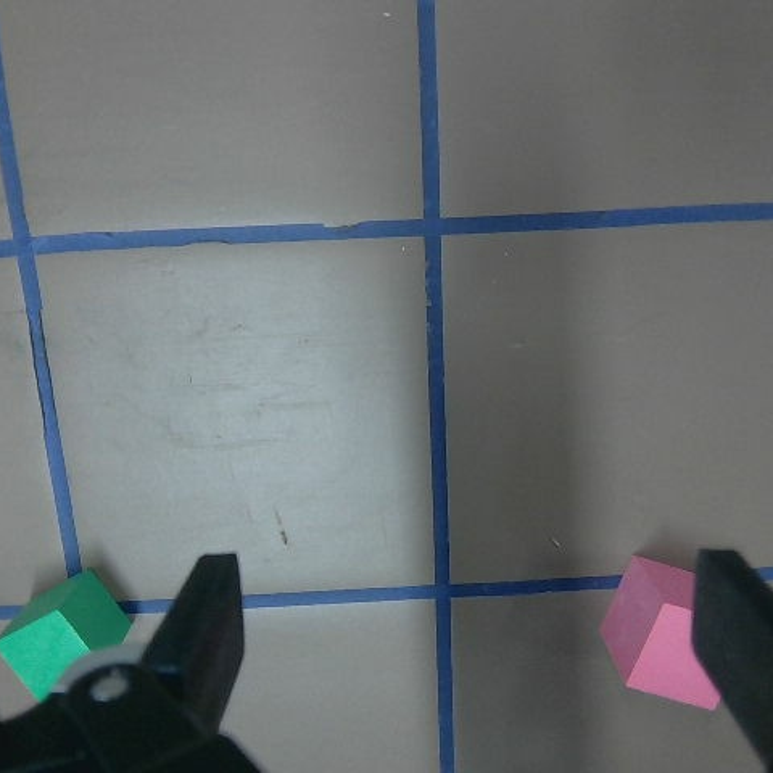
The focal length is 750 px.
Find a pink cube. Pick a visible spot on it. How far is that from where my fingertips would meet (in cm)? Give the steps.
Where the fingertips would meet: at (466, 567), depth ≈ 15.9 cm
Pink cube: at (648, 624), depth ≈ 45.2 cm
Ahead = object depth - fingertip depth = 45.2 - 15.9 = 29.3 cm
Right of the fingertips ≈ 13.0 cm
Down from the fingertips ≈ 10.5 cm
Total distance = √(ahead² + right² + down²) = √(29.3² + 13.0² + 10.5²) = 33.7 cm
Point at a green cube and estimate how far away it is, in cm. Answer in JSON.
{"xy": [74, 619], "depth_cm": 45.6}
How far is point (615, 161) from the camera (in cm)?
43.4
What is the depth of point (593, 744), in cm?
53.2
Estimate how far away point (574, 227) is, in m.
0.443
